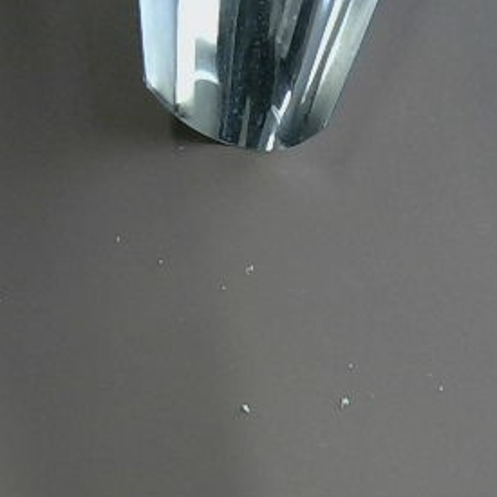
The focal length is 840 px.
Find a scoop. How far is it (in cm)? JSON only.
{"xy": [266, 4], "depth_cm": 29.6}
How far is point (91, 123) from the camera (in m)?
0.324
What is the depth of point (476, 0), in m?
0.314
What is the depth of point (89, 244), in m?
0.329
